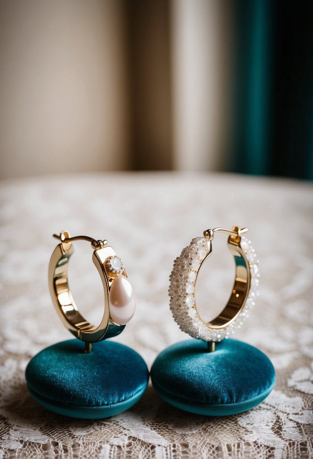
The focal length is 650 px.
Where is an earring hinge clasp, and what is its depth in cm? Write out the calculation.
Location: (87, 238)
Endpoints: (52, 236), (106, 244)
Size in the image = sqrt((106 - 52)^2 + (244 - 236)^2) = 55 px
Actual size ≈ 1.4 cm
Depth = focal length * actual size / size in the image = 650 * 1.4 / 55 = 16.5 cm
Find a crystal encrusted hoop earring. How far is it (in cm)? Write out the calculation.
Location: (189, 281)
Endpoints: (196, 337), (235, 226)
Size in the image = sqrt((235 - 196)^2 + (337 - 226)^2) = 118 px
Actual size ≈ 3.1 cm
Depth = focal length * actual size / size in the image = 650 * 3.1 / 118 = 17.1 cm
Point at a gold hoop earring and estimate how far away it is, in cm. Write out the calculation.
Location: (111, 289)
Endpoints: (65, 231), (111, 336)
Size in the image = sqrt((111 - 65)^2 + (336 - 231)^2) = 115 px
Actual size ≈ 3.0 cm
Depth = focal length * actual size / size in the image = 650 * 3.0 / 115 = 17.0 cm
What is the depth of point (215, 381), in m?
0.163
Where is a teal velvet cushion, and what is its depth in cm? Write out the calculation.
Location: (213, 376)
Endpoints: (151, 375), (274, 378)
Size in the image = sqrt((274 - 151)^2 + (378 - 375)^2) = 123 px
Actual size ≈ 3.2 cm
Depth = focal length * actual size / size in the image = 650 * 3.2 / 123 = 16.9 cm
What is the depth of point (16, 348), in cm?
20.7
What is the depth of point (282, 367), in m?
0.195
